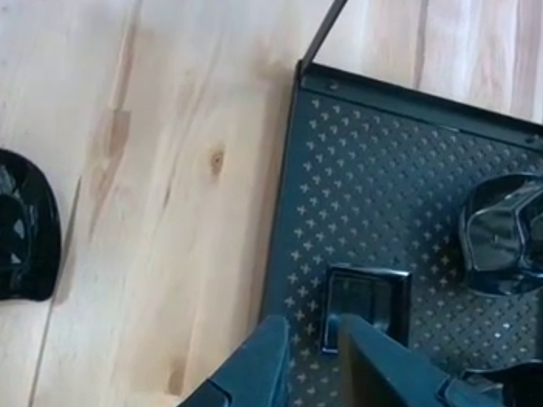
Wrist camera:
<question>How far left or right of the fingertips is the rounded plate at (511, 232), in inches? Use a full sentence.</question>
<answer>Compared with the fingertips, the rounded plate at (511, 232) sits off to the side by 6.2 in to the right.</answer>
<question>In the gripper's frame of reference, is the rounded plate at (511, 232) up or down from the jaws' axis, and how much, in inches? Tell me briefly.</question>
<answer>It's 2.2 in down in the gripper's frame.</answer>
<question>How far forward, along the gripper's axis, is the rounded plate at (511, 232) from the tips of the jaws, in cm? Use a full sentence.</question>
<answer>In the gripper's forward direction, the gap from the tips to the rounded plate at (511, 232) measures 25.0 cm.</answer>
